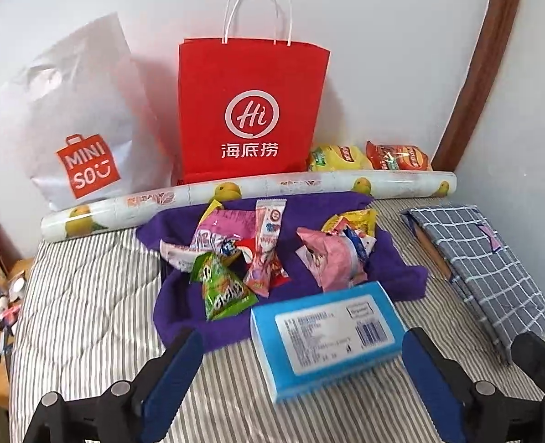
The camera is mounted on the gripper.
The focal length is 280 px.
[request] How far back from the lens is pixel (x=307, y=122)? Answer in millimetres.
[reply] 453 mm
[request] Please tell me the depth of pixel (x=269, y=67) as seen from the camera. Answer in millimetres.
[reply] 373 mm
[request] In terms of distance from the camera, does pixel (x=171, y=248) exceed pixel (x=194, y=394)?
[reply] yes
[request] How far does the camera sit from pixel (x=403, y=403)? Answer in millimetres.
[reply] 245 mm
